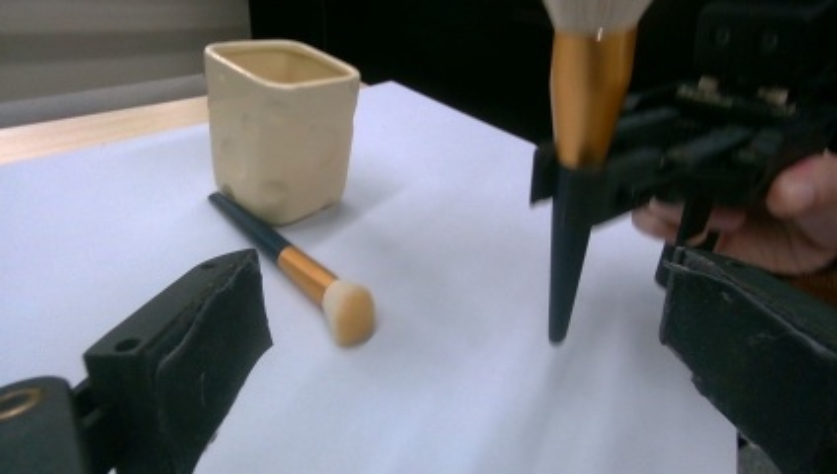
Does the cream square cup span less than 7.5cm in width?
no

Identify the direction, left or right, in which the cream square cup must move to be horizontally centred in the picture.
right

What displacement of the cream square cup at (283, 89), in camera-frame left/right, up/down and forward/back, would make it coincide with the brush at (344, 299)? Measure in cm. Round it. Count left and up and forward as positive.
(-4, -12, -1)

